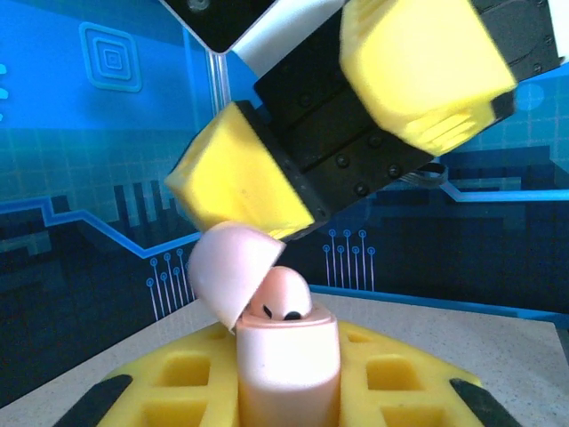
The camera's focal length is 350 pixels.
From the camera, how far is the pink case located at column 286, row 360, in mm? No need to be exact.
58 millimeters
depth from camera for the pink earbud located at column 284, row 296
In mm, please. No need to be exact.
65 millimeters
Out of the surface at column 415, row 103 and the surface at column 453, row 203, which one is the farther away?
The surface at column 453, row 203
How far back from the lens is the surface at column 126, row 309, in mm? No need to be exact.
678 millimeters
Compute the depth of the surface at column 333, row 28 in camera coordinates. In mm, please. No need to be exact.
128 millimeters
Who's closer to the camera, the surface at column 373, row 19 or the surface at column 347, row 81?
The surface at column 373, row 19
